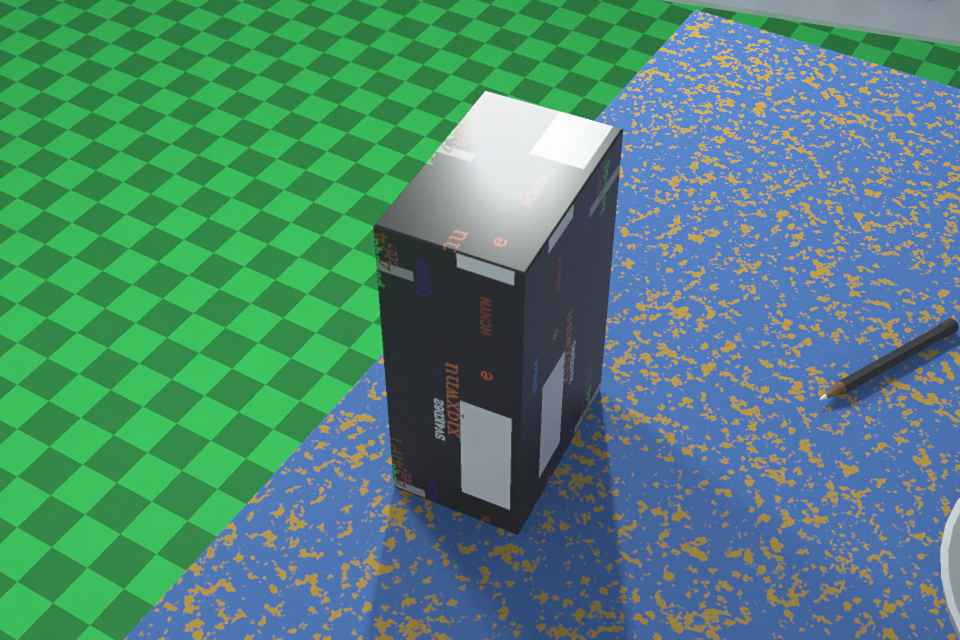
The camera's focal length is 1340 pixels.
Prompt: What's the camera depth reading for the pencil at column 893, row 358?
Response: about 66.0 centimetres

Prompt: Report the point-to-point distance between the pencil at column 893, row 358 and the box at column 497, row 305.
Response: about 25.6 centimetres

Prompt: I'd like the distance from the camera to the point at column 591, row 104.
Response: about 187.4 centimetres

Prompt: 20 centimetres — is the box at column 497, row 305 closer than that to the camera? (Y/N)
Response: N

